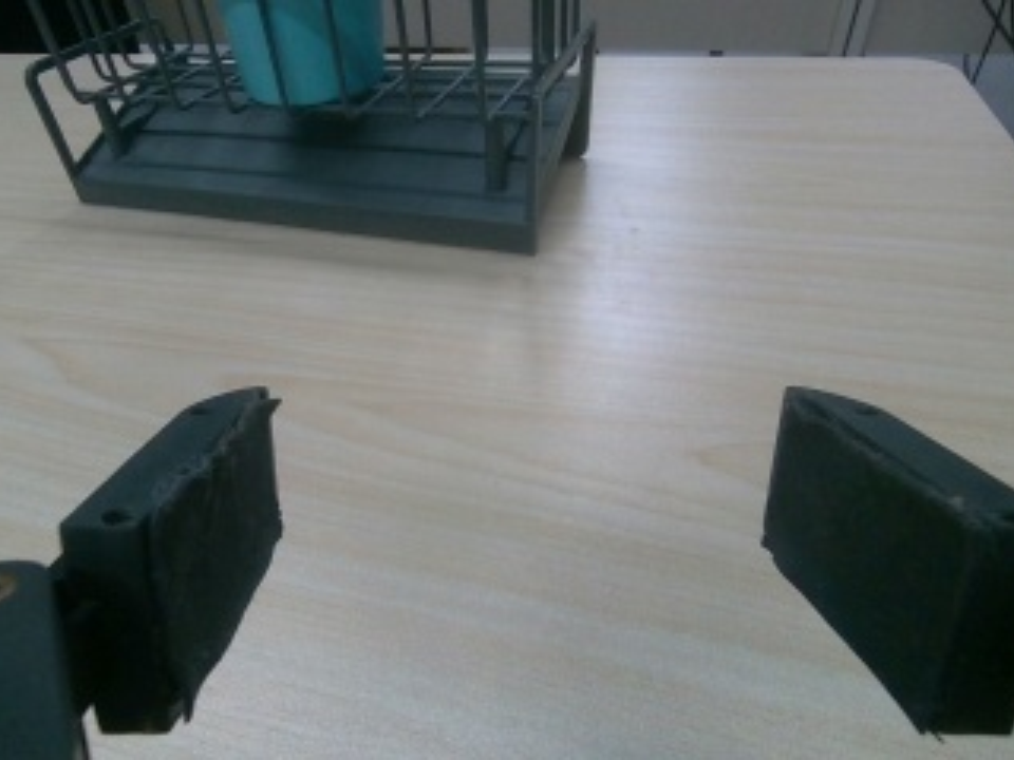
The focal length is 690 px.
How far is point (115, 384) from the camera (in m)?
0.226
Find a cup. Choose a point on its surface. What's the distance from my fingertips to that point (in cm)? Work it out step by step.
Where the fingertips would meet: at (512, 419), depth ≈ 11.2 cm
Cup: at (305, 49), depth ≈ 25.7 cm
Forward = object depth − fingertip depth = 25.7 − 11.2 = 14.5 cm
Right of the fingertips ≈ -6.6 cm
Down from the fingertips ≈ -13.1 cm
Total distance = √(forward² + right² + down²) = √(14.5² + (-6.6)² + (-13.1)²) = 20.6 cm
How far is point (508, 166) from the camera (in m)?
0.272
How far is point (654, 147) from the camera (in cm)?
33.1
